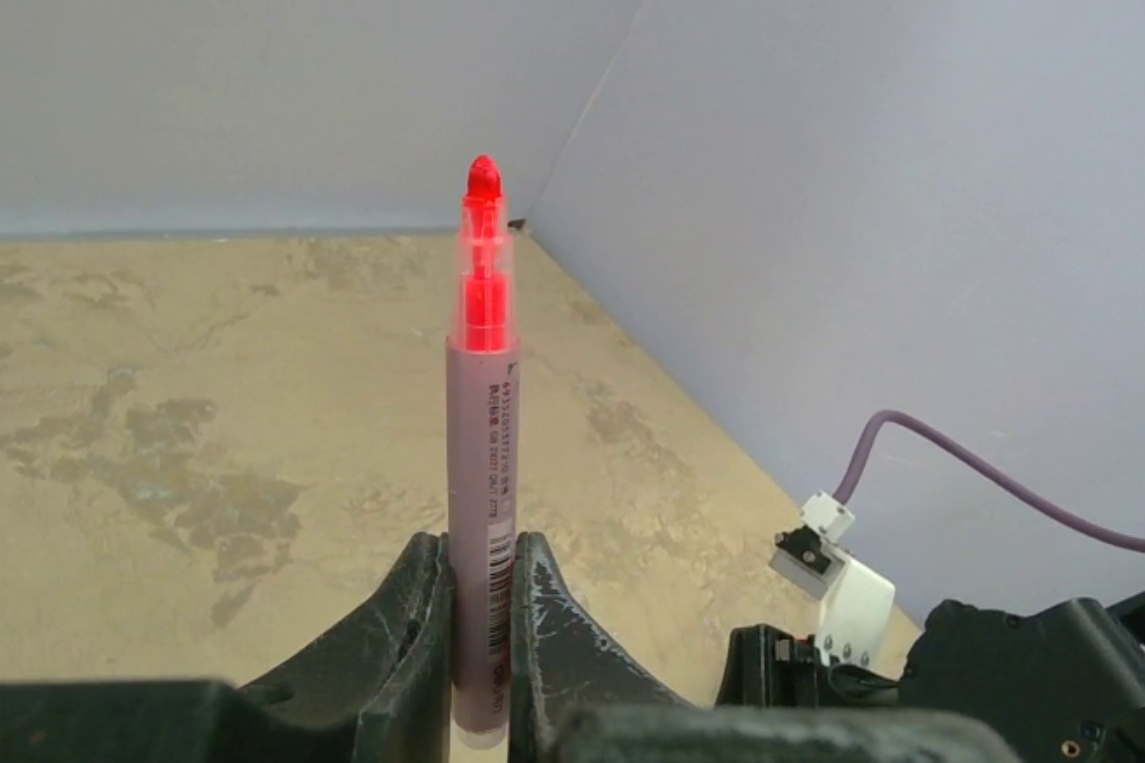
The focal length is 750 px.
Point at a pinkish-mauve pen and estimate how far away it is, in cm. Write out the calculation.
Pixel: (483, 471)
Edge pixels: (447, 451), (516, 451)
Size in the image = 516 - 447 = 69 px
Actual size ≈ 1.1 cm
Distance = focal length × actual size / size in the image = 750 × 1.1 / 69 = 12.0 cm
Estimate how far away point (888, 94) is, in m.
0.69
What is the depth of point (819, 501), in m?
0.37
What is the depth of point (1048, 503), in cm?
66.2
